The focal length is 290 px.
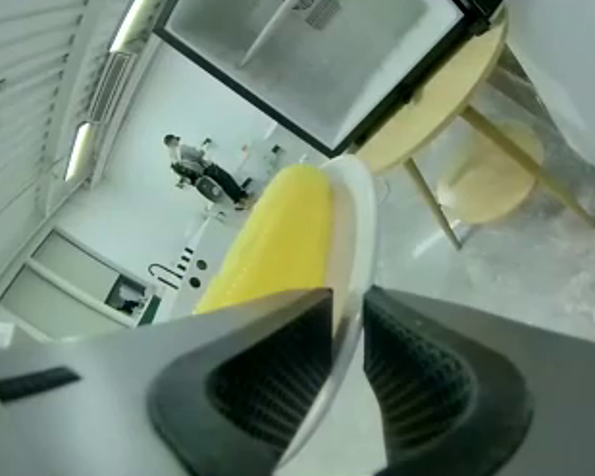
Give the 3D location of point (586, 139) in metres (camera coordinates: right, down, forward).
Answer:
(0.853, -0.239, 0.567)

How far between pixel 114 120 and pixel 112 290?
2.666m

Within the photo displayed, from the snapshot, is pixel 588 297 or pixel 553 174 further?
pixel 553 174

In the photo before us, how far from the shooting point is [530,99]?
2.579 feet

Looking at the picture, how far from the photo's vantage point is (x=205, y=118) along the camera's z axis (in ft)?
12.458

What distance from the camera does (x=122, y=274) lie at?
4.878 metres

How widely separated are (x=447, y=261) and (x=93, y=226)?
18.771 ft

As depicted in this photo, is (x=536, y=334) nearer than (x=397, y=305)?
Yes

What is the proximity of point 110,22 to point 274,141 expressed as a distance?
2472 mm

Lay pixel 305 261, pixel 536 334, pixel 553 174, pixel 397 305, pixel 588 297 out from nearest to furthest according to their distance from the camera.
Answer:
pixel 536 334, pixel 397 305, pixel 305 261, pixel 588 297, pixel 553 174

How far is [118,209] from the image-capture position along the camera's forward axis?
15.802ft

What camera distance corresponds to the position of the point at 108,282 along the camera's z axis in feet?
15.391

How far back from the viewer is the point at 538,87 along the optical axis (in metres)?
0.609

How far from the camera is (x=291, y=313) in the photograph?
0.319 ft

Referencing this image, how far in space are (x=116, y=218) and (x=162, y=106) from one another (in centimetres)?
223.7

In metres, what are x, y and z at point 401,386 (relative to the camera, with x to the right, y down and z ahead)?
(0.033, 0.052, 0.095)

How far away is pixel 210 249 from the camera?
2867mm

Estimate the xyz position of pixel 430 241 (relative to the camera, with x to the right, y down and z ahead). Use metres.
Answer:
(0.580, 0.037, 1.214)

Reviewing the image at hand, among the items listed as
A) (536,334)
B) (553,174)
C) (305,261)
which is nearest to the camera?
(536,334)

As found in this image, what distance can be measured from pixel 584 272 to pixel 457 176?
0.504 metres

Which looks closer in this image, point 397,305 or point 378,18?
point 397,305

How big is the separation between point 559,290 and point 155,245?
5.522m

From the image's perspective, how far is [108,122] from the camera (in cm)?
394.5
